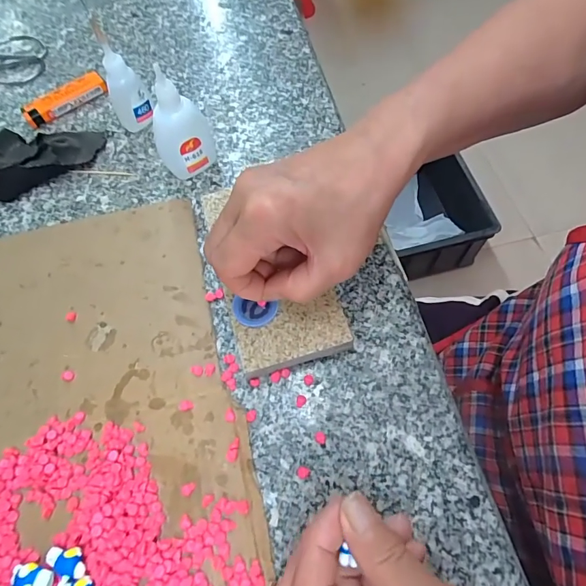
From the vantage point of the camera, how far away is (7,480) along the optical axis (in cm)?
24.4

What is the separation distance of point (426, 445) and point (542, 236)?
114.9cm

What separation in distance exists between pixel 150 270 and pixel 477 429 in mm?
263

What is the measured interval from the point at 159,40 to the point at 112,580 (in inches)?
18.92

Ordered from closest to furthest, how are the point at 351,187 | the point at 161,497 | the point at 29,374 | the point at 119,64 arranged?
the point at 351,187 < the point at 161,497 < the point at 29,374 < the point at 119,64

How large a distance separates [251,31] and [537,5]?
0.288 metres

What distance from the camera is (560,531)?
0.589 feet

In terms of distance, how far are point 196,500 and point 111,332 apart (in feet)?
0.419

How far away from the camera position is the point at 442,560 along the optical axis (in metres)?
0.222

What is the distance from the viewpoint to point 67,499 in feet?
0.788

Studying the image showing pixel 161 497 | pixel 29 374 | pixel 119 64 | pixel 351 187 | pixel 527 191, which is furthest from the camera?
pixel 527 191

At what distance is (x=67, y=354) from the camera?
0.281 m

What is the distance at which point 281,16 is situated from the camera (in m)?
0.444

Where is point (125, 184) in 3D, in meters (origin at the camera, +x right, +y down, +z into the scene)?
(-0.145, -0.094, 0.352)

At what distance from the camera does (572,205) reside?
1108mm

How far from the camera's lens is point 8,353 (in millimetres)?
284

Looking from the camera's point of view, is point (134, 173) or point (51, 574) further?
point (134, 173)

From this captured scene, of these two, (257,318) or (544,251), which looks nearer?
(257,318)

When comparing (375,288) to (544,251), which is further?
(544,251)

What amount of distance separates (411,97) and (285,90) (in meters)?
0.201

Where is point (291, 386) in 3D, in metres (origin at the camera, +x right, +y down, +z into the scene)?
(-0.001, 0.062, 0.269)

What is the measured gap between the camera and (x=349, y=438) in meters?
0.253

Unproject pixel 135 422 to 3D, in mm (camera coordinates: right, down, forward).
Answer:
(-100, 82, 257)
